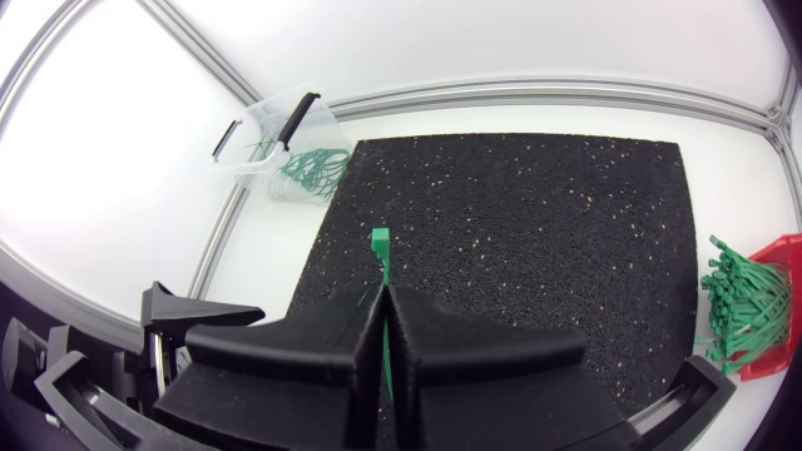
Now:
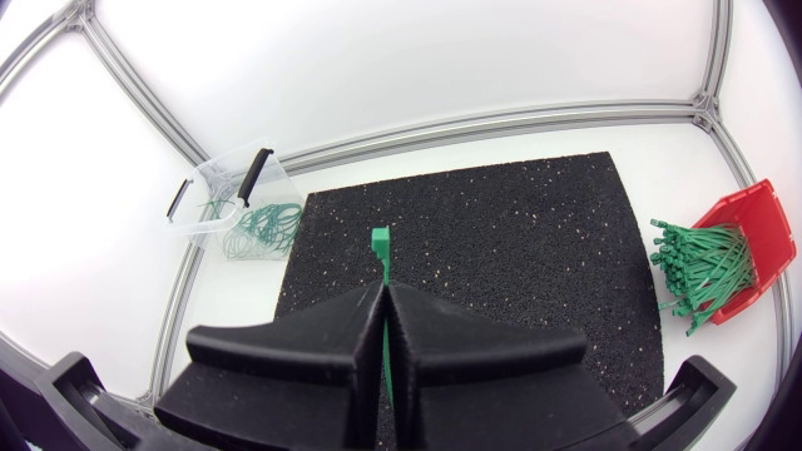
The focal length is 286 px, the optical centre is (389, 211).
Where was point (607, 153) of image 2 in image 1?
[676, 145]
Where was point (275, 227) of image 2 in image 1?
[320, 172]
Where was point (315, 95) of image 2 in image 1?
[370, 41]
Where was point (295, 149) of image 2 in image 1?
[346, 95]
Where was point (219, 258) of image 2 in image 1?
[264, 199]
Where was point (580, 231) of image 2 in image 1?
[635, 227]
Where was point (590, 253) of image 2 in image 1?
[641, 255]
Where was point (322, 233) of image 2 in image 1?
[366, 183]
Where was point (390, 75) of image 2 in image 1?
[450, 24]
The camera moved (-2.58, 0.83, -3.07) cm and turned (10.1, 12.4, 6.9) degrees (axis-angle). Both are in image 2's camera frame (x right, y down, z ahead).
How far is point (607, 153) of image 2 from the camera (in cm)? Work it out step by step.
Match in image 1: (676, 145)
Lens distortion: too large to triangulate
Depth ~ 38.8 cm
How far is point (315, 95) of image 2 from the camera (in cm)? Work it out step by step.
Match in image 1: (370, 41)
Lens distortion: too large to triangulate
Depth ~ 54.1 cm
